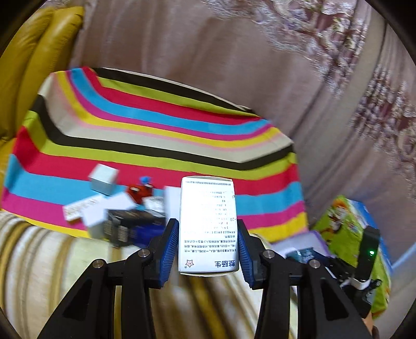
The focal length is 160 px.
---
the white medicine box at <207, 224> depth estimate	9.9 cm
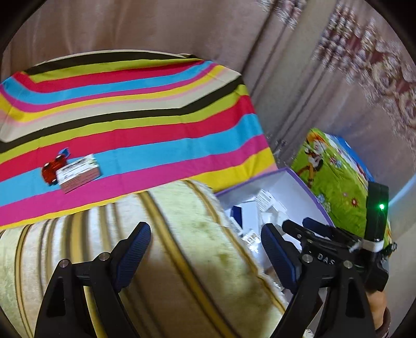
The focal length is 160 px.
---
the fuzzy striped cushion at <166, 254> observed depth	11.7 cm
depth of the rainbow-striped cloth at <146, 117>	36.2 cm
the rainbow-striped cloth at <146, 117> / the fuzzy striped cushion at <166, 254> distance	34.7 cm
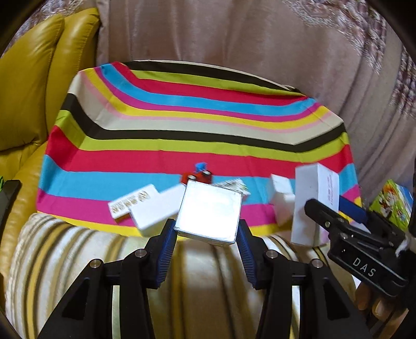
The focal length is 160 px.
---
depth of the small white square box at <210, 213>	11.1 cm
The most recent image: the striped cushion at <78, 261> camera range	10.4 cm
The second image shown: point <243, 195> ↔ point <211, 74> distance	43.5 cm
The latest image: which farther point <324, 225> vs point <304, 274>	point <324, 225>
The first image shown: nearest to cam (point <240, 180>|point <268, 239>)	point <268, 239>
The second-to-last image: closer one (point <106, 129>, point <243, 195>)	point <106, 129>
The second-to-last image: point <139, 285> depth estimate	9.0 cm
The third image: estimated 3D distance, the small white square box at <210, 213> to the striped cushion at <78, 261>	13.6 cm
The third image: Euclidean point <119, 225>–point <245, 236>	18.2 cm
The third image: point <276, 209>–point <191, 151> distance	20.2 cm
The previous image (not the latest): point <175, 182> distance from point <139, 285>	13.9 cm
